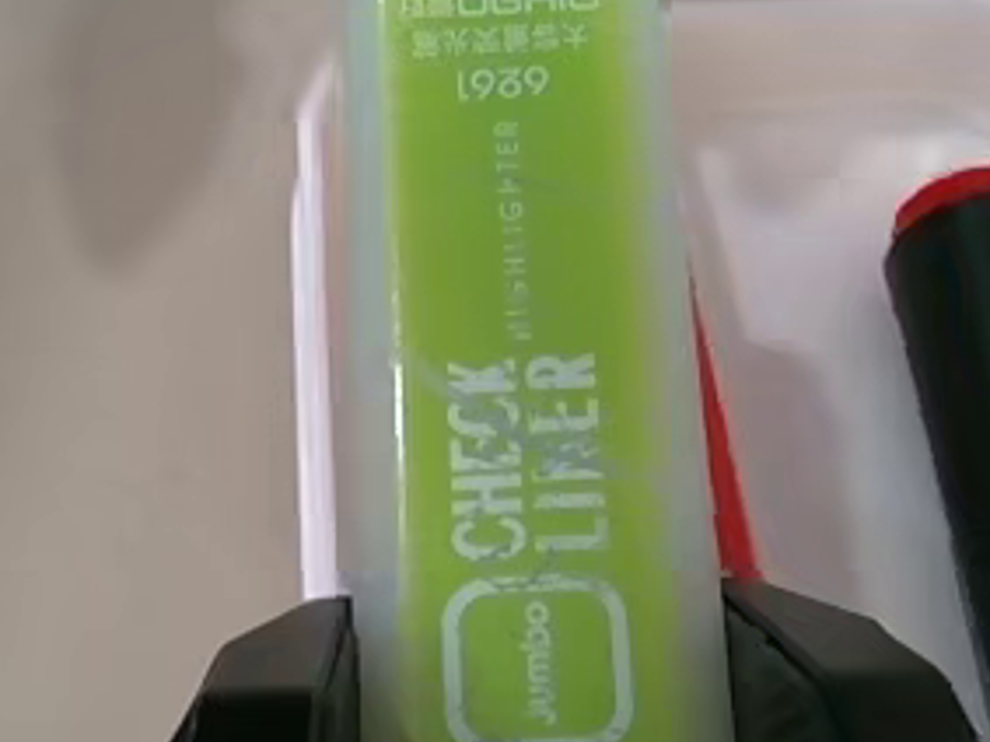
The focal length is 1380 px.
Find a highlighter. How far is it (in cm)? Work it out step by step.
Position in the image: (515, 344)
Edges: (365, 631), (722, 627)
Size in the image = sqrt((722 - 365)^2 + (631 - 627)^2) = 357 px
Real size ≈ 2.4 cm
Distance = focal length * real size / size in the image = 1380 * 2.4 / 357 = 9.3 cm
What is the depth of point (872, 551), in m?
0.139
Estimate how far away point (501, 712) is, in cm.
8.9
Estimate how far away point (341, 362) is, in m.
0.106
